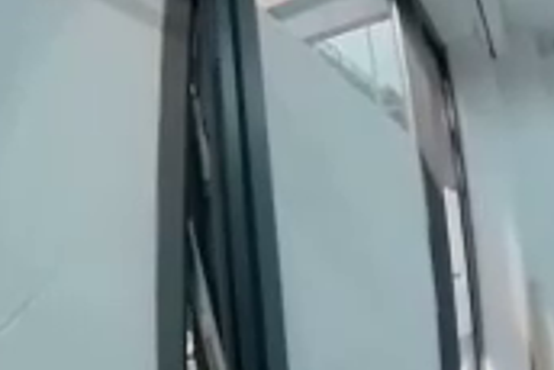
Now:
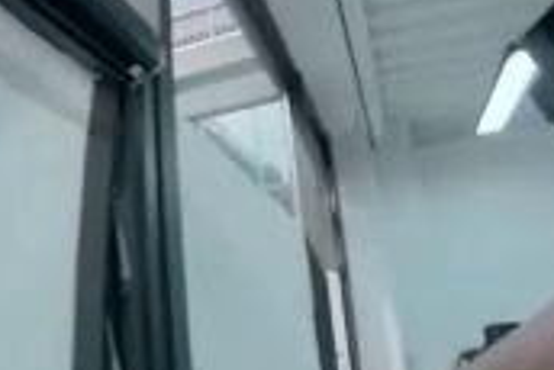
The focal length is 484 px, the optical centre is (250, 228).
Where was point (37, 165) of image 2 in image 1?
[106, 65]
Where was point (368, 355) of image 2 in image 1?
[488, 279]
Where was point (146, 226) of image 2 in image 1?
[225, 122]
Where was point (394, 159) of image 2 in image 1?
[517, 68]
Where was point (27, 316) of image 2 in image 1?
[101, 218]
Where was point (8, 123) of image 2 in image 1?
[68, 20]
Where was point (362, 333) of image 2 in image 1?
[482, 256]
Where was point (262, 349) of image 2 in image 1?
[368, 264]
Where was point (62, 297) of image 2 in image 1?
[140, 200]
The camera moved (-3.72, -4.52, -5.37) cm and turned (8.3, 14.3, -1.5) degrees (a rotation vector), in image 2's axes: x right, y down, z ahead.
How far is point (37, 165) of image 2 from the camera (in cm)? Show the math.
Same point in image 1: (106, 65)
Lens distortion: too large to triangulate
Depth by eye: about 56.3 cm
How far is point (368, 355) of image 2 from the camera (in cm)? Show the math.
Same point in image 1: (488, 279)
Lens distortion: too large to triangulate
Depth by eye: about 227.3 cm
